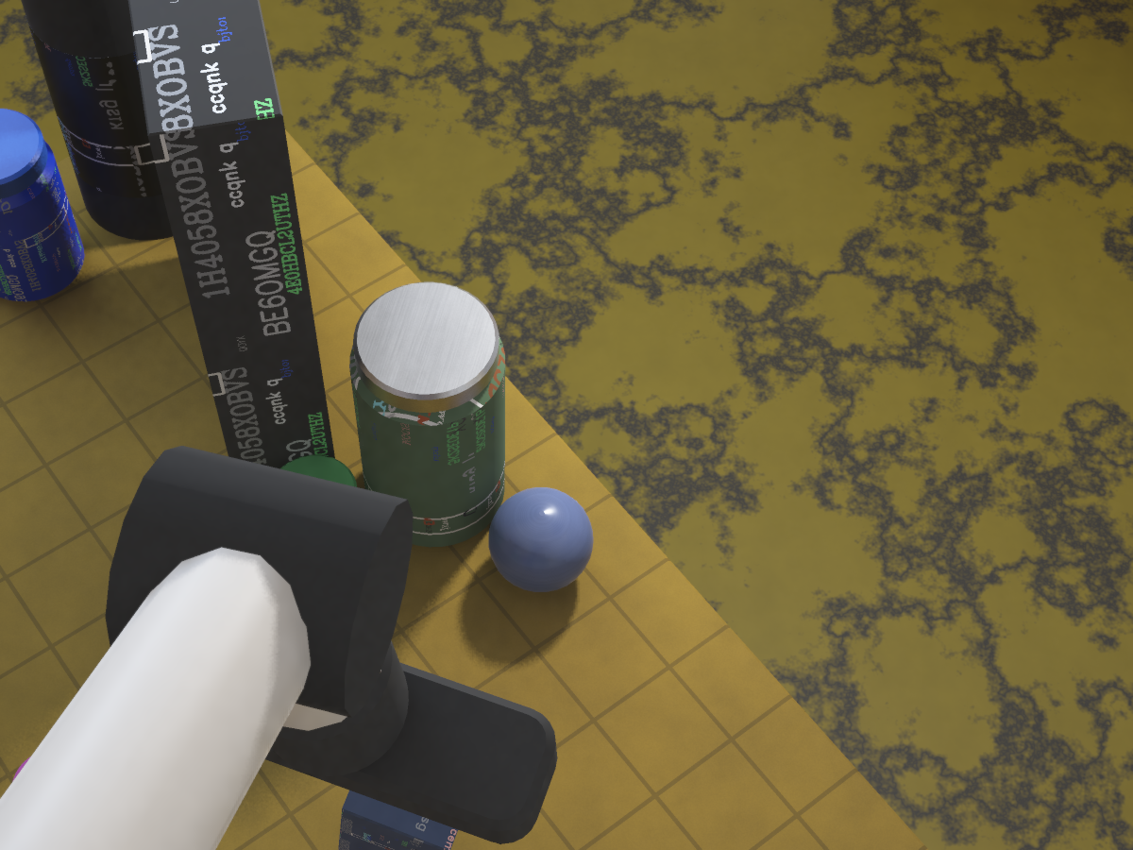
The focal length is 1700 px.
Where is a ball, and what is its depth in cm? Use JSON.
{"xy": [540, 539], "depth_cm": 88.3}
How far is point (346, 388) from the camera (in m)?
0.994
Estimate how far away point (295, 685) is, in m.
0.390
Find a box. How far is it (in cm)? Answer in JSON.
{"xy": [234, 220], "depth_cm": 74.4}
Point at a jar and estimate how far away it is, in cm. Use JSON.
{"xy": [431, 407], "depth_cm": 82.2}
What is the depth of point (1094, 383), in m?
1.885
